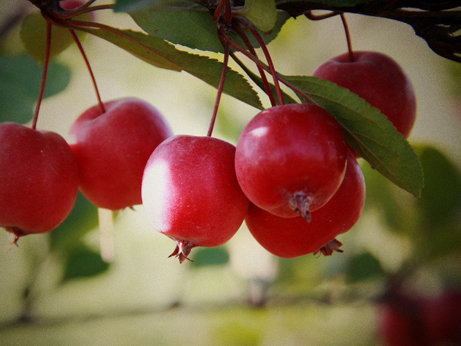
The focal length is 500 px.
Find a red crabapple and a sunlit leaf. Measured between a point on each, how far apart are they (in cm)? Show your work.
Red crabapple: pixel (194, 192), depth ≈ 10.3 cm
Sunlit leaf: pixel (178, 60), depth ≈ 12.2 cm
Offset in the image plane ≈ 3.3 cm
Depth offset = 12.2 - 10.3 = 1.9 cm
Total distance = √(offset in the image plane² + depth offset²) = √(3.3² + 1.9²) = 3.8 cm
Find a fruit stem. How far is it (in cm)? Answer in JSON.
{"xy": [44, 71], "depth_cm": 14.3}
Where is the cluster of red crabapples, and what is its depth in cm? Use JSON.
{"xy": [198, 170], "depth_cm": 10.4}
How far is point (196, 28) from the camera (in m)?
0.119
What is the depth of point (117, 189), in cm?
13.3
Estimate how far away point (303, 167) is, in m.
0.094
